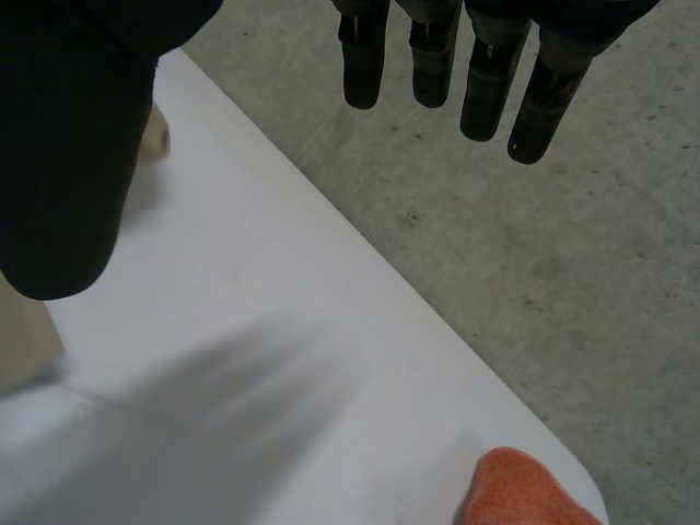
Input: What's the camera depth reading for point (458, 226) in cm? Reply in plain English.
Output: Point (458, 226) has a depth from the camera of 62.0 centimeters.
Input: Which is nearer in depth, point (125, 499) or point (630, 158)? Reply in plain English.
Output: Looking at point (125, 499) and point (630, 158), the camera sits closer to point (125, 499).
Input: Looking at this photo, what's the depth of point (238, 20) in cm? Reply in plain English.
Output: Along the camera's viewing axis, point (238, 20) is 71.8 centimeters out.
Input: What is the depth separation between point (16, 488) and point (278, 340), the farther of the two in cm? Reply in plain English.
Output: With point (16, 488) set to zero depth, point (278, 340) sits at 16.9 centimeters.
Input: How far does the camera sit from point (154, 408) in cm? Reply in plain English.
Output: Point (154, 408) is at a depth of 22.0 centimeters.
Input: Can you measure point (125, 499) to point (278, 340) in cm? Reply in plain English.
Output: The distance of point (125, 499) from point (278, 340) is about 15.9 centimeters.
